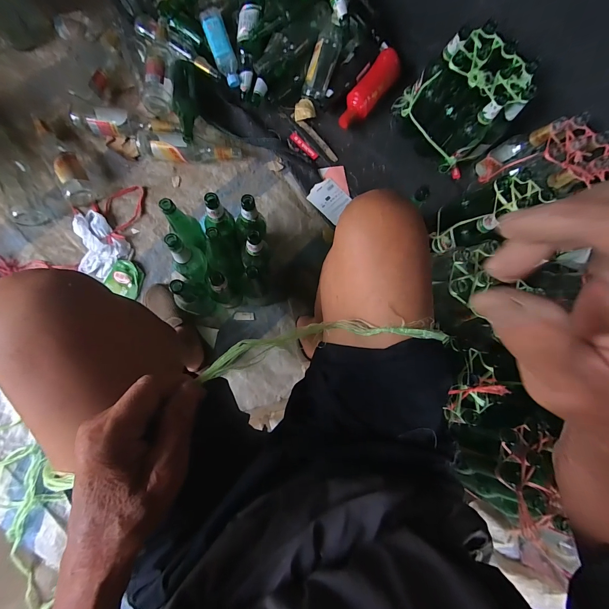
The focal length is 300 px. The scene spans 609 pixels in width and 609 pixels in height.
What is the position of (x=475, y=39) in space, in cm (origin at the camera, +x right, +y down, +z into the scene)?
(43.4, -67.3, 75.9)

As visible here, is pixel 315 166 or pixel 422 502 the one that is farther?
pixel 315 166

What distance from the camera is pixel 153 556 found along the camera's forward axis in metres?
0.311

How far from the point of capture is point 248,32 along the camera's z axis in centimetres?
88.2

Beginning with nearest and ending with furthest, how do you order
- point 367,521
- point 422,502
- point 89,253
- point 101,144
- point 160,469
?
point 160,469 < point 367,521 < point 422,502 < point 89,253 < point 101,144

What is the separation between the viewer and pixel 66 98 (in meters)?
0.880

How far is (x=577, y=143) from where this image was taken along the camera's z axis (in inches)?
29.36

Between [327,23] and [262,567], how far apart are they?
4.093 feet

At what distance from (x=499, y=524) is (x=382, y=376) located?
0.734 m

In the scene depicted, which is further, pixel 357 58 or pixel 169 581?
pixel 357 58

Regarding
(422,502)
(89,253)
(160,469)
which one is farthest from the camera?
(89,253)

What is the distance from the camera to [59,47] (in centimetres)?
90.7

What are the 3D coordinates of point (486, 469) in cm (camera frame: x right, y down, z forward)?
(37.8, 34.2, 61.9)

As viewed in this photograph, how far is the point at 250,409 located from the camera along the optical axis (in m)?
0.779

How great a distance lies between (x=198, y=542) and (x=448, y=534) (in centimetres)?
27.0

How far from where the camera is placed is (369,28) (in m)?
1.002

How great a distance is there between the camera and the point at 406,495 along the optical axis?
0.329 metres

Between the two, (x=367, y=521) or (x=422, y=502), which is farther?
(x=422, y=502)

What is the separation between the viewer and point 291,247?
0.845m

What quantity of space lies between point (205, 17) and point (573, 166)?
1.061 m

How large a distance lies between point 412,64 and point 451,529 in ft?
4.166

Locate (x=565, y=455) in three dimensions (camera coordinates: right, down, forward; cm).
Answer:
(22.4, 12.9, 25.5)

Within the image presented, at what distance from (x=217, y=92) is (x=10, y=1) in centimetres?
59.8
